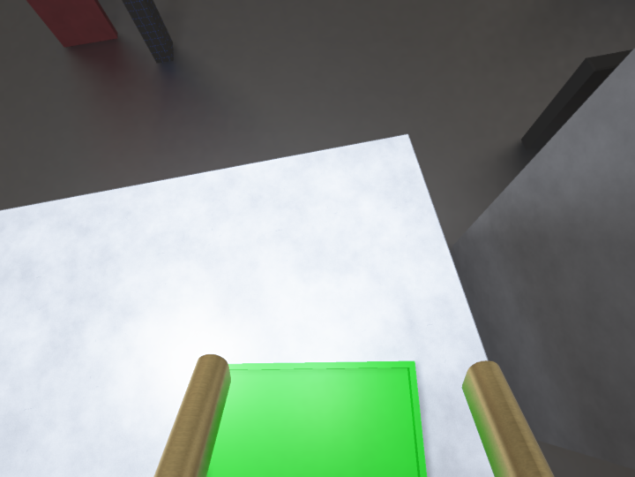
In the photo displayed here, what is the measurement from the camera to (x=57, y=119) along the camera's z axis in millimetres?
1421

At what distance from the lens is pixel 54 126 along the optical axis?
1409 millimetres

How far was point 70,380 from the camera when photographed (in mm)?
421

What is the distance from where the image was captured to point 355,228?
1.569 ft

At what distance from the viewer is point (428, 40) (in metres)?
1.51

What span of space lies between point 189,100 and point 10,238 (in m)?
1.10

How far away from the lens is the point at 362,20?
5.121 ft

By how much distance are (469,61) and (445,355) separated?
142.5cm

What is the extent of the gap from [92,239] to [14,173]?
120.9 cm

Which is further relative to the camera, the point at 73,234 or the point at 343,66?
the point at 343,66

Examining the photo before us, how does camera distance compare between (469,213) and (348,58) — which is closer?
(469,213)

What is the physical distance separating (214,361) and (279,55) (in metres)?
1.61

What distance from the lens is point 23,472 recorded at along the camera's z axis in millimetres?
388

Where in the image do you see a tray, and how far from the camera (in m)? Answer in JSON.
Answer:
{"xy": [321, 421], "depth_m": 0.393}

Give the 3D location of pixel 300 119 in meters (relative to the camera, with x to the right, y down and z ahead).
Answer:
(-0.066, -0.457, 1.380)

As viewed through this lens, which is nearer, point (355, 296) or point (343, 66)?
point (355, 296)

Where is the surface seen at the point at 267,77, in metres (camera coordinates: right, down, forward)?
(-0.203, -0.657, 1.463)

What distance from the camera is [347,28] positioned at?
1.55m
